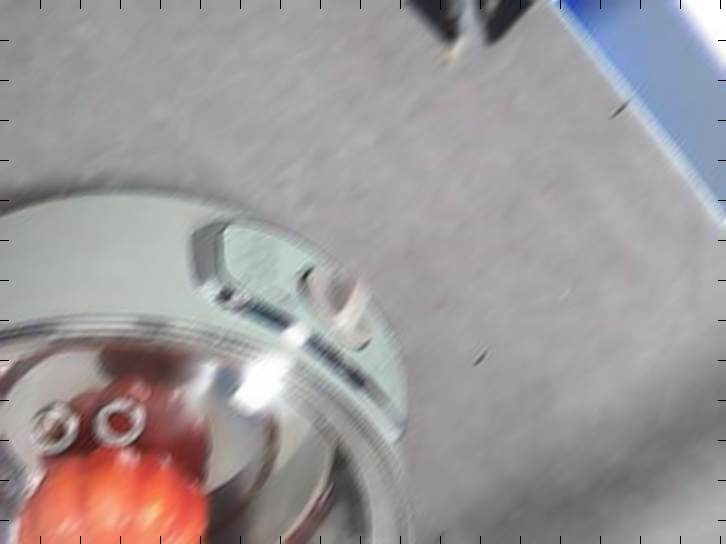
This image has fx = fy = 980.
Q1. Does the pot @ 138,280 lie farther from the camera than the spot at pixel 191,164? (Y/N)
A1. N

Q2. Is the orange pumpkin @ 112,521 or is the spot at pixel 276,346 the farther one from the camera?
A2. the orange pumpkin @ 112,521

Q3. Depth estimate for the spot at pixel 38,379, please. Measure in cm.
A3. around 49.2cm

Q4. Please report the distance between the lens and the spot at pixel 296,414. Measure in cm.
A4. around 51.4cm

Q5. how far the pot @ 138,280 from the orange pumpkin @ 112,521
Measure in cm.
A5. around 11.9cm

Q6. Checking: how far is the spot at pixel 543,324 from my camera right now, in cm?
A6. around 54.3cm

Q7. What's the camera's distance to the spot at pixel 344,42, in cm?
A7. around 46.0cm

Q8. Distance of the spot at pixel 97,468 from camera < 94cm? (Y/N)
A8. Y

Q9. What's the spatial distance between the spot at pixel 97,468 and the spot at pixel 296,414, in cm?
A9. around 10.2cm

